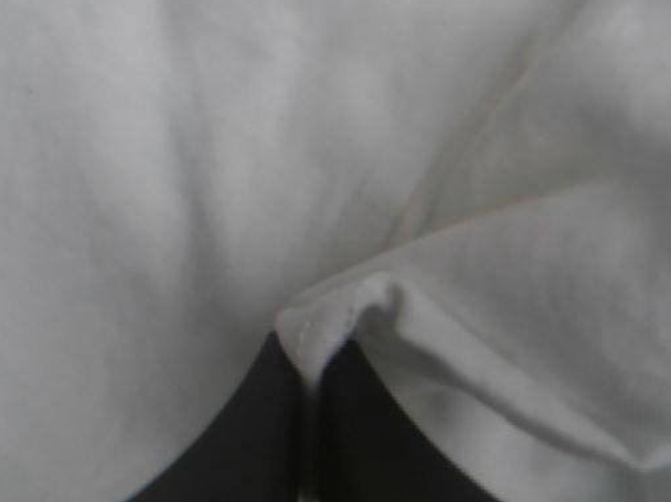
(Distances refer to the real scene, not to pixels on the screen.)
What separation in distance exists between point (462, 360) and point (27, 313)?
9.4 cm

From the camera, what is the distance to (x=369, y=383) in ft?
0.327

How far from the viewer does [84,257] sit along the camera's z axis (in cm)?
13.9

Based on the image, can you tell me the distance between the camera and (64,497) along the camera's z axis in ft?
0.511

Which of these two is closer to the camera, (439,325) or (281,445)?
(281,445)

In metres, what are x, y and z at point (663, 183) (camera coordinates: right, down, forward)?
(0.054, -0.011, 0.111)

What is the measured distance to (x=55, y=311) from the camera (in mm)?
143

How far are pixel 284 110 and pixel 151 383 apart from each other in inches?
2.63

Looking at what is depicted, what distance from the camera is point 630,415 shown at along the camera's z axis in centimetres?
12.3

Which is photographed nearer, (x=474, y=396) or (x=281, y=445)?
(x=281, y=445)

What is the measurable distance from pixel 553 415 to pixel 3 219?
0.389 feet

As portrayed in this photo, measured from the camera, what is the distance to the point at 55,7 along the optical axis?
124 millimetres

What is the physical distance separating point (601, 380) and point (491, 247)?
30 millimetres

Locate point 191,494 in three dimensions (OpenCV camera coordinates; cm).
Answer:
(-1.5, 2.6, 7.1)

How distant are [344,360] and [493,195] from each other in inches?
1.64

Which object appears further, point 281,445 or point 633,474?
point 633,474

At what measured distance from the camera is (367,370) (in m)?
0.104

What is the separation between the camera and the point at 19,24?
0.126m

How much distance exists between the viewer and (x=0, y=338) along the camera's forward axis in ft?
0.483

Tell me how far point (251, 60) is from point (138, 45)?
0.075 ft

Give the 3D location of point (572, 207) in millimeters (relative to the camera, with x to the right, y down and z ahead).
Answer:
(41, -8, 116)
